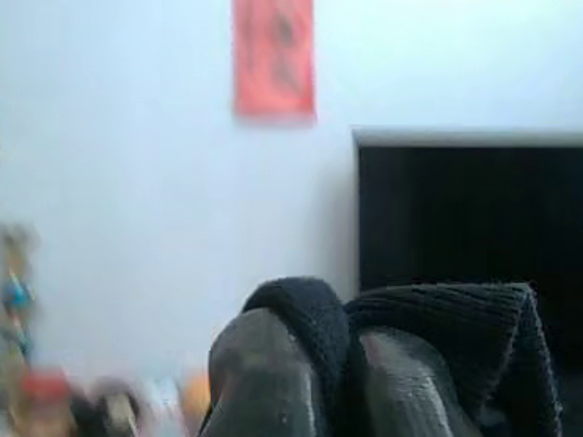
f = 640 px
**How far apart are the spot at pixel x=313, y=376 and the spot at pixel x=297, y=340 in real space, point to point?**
0.8 cm

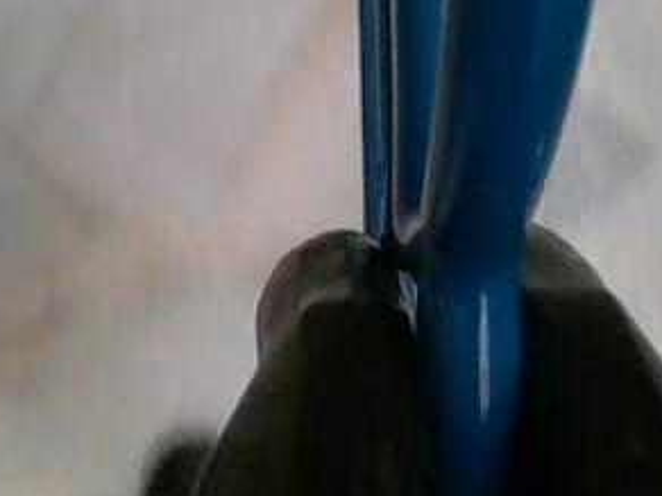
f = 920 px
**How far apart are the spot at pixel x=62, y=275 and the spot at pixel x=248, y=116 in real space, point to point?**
16.9 cm

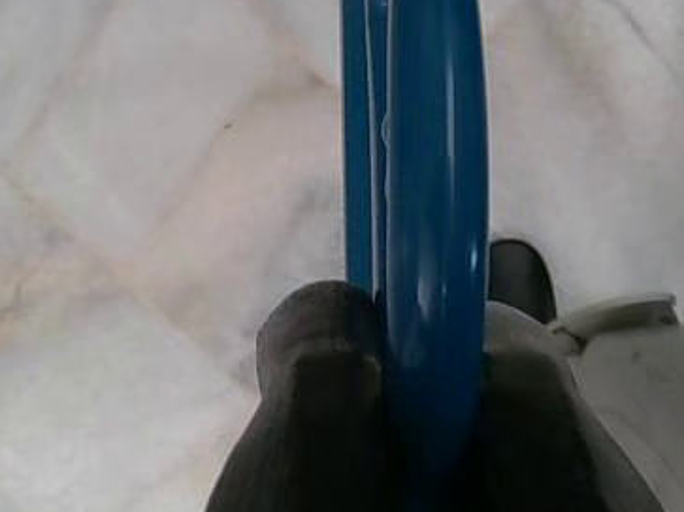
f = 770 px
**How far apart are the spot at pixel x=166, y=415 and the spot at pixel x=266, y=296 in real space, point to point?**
14.1 cm

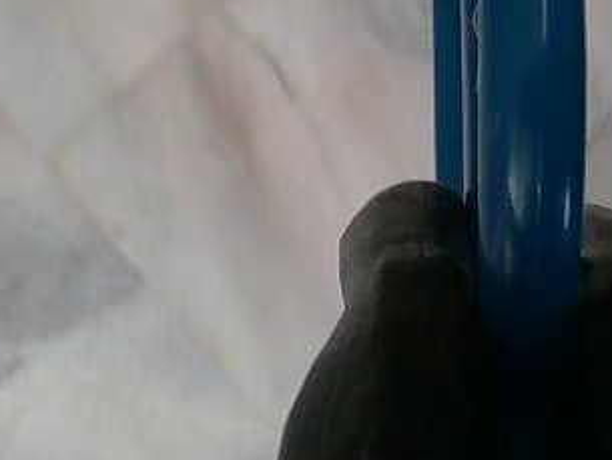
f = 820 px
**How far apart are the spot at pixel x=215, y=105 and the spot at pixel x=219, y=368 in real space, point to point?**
22.0 cm

